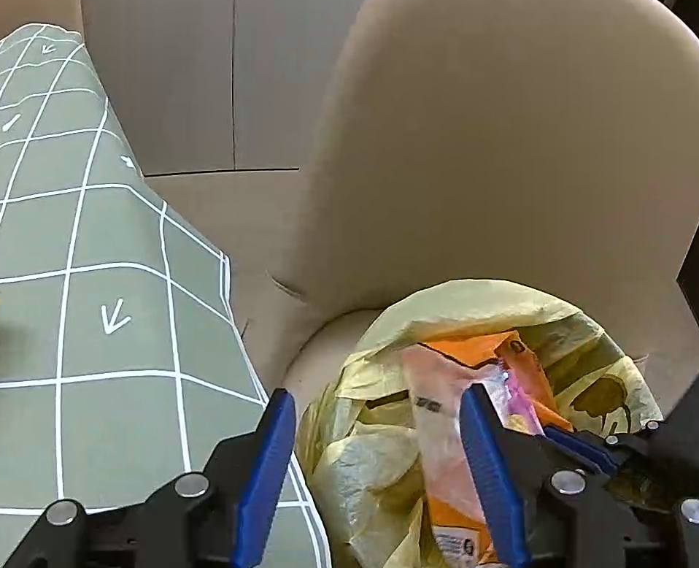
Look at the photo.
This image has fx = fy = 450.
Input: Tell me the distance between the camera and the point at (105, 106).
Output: The distance between the lens and the point at (105, 106) is 0.238 metres.
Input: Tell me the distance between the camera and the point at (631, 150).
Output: The distance between the lens and the point at (631, 150) is 0.341 metres.
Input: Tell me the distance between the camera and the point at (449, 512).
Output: The distance between the lens and the point at (449, 512) is 0.182 metres.
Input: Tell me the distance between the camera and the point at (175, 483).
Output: The distance between the lens and the point at (175, 483) is 0.077 metres.
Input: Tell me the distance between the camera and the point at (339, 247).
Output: The distance between the lens and the point at (339, 247) is 0.427 metres.
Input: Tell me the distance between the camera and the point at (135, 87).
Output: The distance between the lens and the point at (135, 87) is 0.948 metres.
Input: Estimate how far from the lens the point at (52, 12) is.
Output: Seen from the camera, the point at (52, 12) lies at a depth of 0.483 metres.
